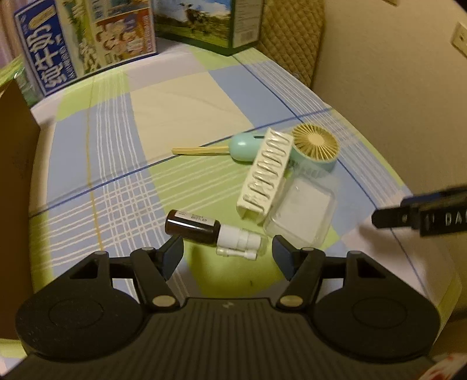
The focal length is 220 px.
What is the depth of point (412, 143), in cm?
53.2
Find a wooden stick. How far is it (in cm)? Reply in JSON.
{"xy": [210, 149], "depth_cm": 24.2}
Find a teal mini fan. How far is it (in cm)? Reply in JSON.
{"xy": [315, 146], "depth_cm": 22.2}
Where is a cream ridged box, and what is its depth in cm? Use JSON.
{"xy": [264, 175], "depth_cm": 18.4}
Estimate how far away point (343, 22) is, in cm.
53.4
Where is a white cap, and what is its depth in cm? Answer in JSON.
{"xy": [234, 238], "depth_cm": 17.7}
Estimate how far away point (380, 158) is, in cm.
27.1
